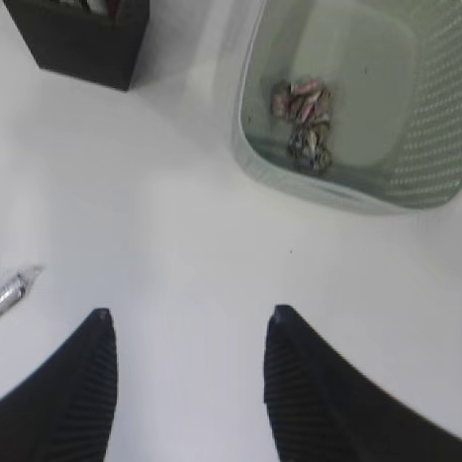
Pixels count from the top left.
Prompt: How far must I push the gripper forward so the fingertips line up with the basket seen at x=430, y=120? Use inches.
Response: 10.0

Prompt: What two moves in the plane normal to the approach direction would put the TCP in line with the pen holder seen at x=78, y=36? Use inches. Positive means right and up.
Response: -2.6, 2.0

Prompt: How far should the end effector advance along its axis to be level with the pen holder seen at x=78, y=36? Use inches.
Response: 9.4

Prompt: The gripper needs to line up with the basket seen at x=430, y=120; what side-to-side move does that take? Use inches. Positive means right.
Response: 7.2

